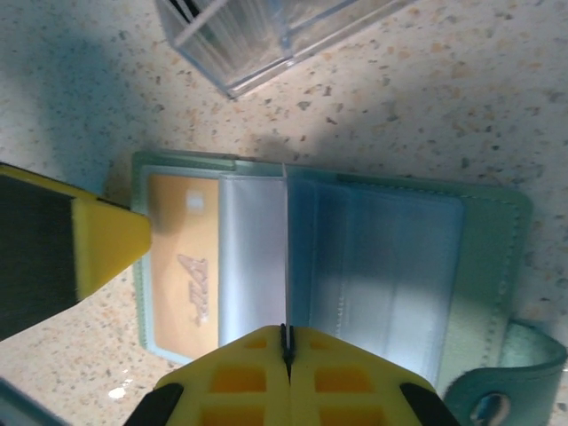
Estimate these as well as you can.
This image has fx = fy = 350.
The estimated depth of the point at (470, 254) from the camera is 109 millimetres.
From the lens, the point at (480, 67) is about 99 millimetres away.
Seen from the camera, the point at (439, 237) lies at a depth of 112 millimetres.
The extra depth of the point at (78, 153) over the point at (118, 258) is 56 millimetres.
